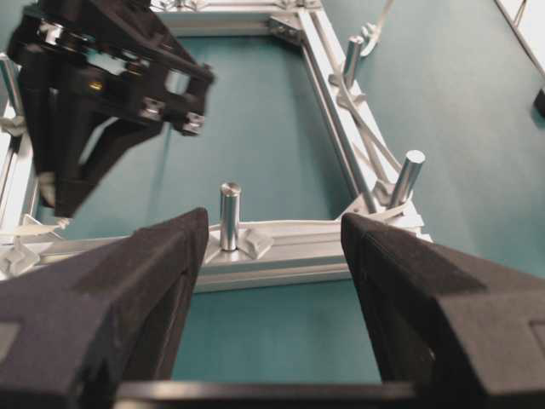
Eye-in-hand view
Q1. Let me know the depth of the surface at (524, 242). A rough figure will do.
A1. 16 in

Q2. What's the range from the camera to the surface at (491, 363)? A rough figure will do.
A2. 3 in

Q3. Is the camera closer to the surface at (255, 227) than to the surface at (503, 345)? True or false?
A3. false

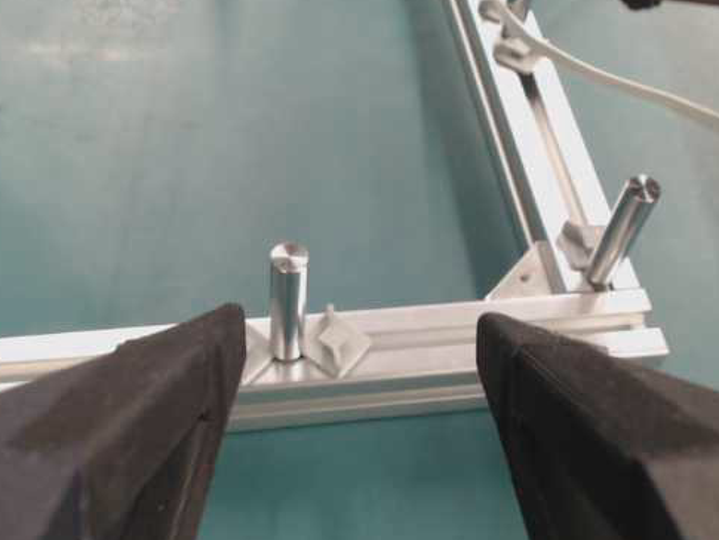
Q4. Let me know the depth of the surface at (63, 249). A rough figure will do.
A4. 15 in

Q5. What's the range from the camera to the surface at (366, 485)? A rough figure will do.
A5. 13 in

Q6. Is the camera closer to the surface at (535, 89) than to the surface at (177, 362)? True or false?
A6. false

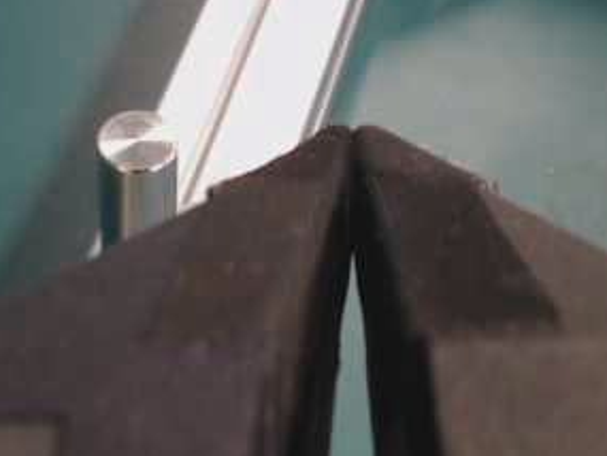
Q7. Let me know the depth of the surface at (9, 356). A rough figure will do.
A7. 3 in

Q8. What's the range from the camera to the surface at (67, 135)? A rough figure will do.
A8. 12 in

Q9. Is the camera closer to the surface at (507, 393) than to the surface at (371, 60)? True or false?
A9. true

